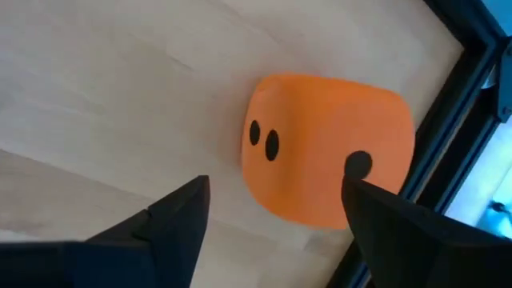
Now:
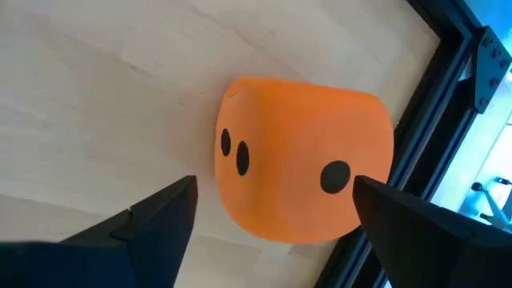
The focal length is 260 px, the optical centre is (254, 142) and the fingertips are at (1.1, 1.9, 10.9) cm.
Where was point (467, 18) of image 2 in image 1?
[492, 27]
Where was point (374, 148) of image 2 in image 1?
[395, 141]
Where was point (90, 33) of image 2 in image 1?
[142, 29]
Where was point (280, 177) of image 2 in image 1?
[307, 162]
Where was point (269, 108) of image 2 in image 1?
[299, 99]
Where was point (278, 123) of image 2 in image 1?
[307, 113]
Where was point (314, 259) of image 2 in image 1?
[329, 256]
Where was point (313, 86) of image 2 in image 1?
[341, 81]
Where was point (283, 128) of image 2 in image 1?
[312, 117]
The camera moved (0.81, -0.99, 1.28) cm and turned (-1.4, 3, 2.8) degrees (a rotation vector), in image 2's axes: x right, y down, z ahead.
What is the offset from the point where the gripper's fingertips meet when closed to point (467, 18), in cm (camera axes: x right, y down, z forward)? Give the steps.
Match in image 1: (492, 27)
Lens distortion: small
Without the rotation = (492, 27) rotated by (1.4, -3, -2.8) degrees = (465, 14)
Shift in y = 14 - 18 = -4 px, too small to triangulate
Depth by eye ≈ 22.6 cm
Right of the camera ≈ 18.7 cm
Down from the camera ≈ -11.0 cm
Offset = (right, down, depth) - fingertips = (18.7, -11.0, 22.6) - (1.1, 1.9, 10.9) = (17.6, -12.9, 11.7) cm
Is that point where the fingertips would close? no
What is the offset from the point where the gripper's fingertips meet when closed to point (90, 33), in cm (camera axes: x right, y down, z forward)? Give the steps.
Match in image 1: (142, 29)
Lens distortion: small
Without the rotation = (142, 29) rotated by (1.4, -3, -2.8) degrees = (118, 25)
Shift in x = 118 - 90 = 28 px
Pixels from centre = 118 - 254 = -136 px
Depth = (focal length * move right - pixels from centre * move ahead) / shift = (260 * 0.81 - (-136) * 1.28) / 28 = (210.6 - (-174.08)) / 28 = 384.68 / 28 = 13.7 cm
Right of the camera = (x - centre x) * depth / focal length = (90 - 254) * 13.7 / 260 = -8.6 cm
Down from the camera = (y - centre y) * depth / focal length = (33 - 142) * 13.7 / 260 = -5.7 cm
Offset = (right, down, depth) - fingertips = (-8.6, -5.7, 13.7) - (1.1, 1.9, 10.9) = (-9.7, -7.6, 2.8) cm
Is that point where the fingertips would close? no
